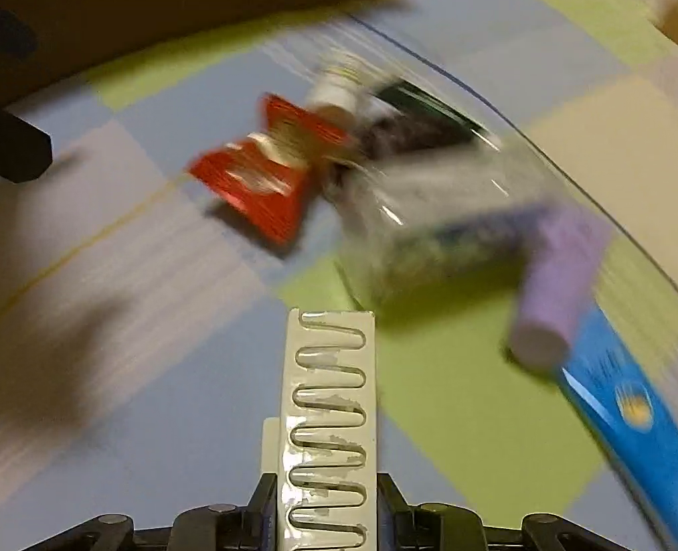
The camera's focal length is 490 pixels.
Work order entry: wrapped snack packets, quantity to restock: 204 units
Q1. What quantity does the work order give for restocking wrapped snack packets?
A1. 204 units

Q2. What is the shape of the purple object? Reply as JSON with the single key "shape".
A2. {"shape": "cylinder"}

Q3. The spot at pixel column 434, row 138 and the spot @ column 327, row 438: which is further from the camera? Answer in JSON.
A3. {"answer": "spot at pixel column 434, row 138"}

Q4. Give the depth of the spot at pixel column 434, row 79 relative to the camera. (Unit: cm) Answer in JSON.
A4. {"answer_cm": 28.4}

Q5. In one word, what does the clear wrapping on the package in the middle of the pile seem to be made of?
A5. Plastic

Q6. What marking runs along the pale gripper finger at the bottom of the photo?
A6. A winding, snake-like groove runs back and forth along it.

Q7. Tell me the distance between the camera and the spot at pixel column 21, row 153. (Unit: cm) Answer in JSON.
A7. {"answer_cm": 12.6}

